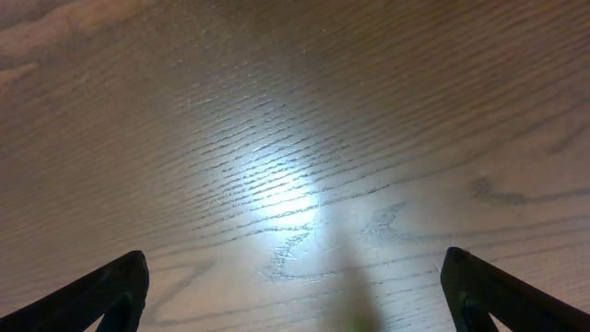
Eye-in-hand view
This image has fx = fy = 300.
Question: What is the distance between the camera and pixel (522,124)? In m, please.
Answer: 0.190m

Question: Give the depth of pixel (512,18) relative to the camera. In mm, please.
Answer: 165mm

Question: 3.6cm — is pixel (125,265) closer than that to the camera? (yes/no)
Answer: No

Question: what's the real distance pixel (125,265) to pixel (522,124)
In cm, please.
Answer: 22.8cm

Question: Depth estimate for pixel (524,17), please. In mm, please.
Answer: 164mm

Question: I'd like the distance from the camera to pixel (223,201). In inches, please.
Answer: 8.8in

